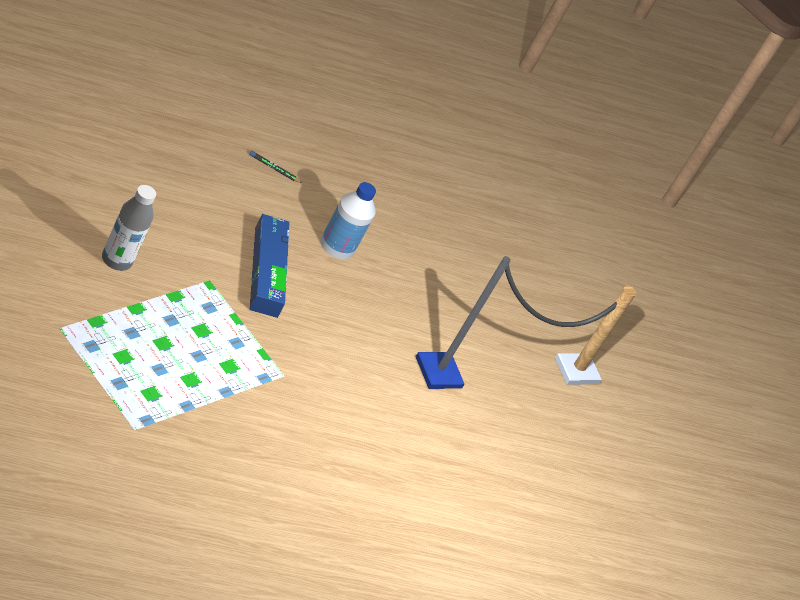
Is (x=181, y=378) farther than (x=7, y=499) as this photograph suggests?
Yes

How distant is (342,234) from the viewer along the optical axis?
4.005m

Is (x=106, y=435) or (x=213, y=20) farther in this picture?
(x=213, y=20)

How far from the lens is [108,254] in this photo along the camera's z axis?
12.522 feet

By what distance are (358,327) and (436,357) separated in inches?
5.33

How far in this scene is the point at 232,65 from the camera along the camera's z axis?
427.1cm

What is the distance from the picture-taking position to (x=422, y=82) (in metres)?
4.444

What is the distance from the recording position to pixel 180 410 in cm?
368.3

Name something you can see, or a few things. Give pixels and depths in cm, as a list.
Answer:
- bottle [130, 230]: 376.8 cm

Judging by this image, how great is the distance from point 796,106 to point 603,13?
43.0 centimetres

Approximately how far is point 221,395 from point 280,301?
8.41 inches

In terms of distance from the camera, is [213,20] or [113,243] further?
[213,20]

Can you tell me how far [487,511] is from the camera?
378.6 cm

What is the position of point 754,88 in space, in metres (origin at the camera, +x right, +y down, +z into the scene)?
(0.703, -0.419, 4.836)

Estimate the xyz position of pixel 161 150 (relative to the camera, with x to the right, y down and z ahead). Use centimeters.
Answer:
(-39.7, -24.9, 405.5)

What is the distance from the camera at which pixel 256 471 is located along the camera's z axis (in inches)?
144.06

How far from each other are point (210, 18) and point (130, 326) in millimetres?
794

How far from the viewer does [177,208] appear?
3976 mm
